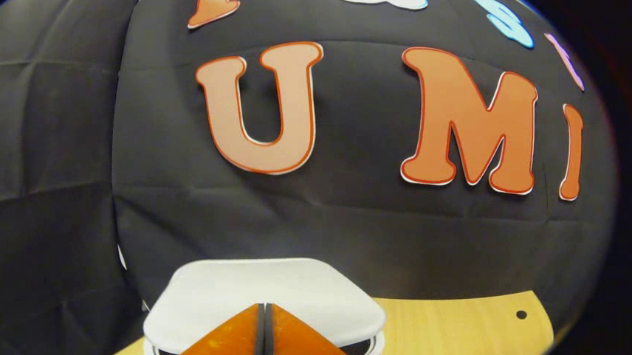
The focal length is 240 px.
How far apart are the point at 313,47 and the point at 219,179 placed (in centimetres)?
43.9

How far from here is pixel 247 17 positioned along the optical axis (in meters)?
0.485

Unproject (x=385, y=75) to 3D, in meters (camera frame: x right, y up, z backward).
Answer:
(0.162, 0.247, -0.455)

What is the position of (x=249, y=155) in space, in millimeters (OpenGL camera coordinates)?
(-162, 63, -560)

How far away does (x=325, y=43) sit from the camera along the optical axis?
46.6 centimetres

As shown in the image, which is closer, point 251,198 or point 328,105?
point 328,105

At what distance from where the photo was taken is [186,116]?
1.838 feet

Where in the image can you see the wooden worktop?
[469,336]

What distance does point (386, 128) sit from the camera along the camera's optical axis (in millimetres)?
483

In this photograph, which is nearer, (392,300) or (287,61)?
(287,61)

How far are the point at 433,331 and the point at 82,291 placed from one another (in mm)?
1105

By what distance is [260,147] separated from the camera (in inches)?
21.55

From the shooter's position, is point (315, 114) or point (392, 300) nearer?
point (315, 114)

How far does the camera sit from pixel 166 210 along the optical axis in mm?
602

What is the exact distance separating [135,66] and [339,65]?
0.632 m

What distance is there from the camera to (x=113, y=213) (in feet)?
1.920

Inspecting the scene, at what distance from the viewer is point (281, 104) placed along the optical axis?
50.6 centimetres

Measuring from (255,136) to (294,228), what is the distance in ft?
0.920

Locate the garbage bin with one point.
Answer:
(373, 346)
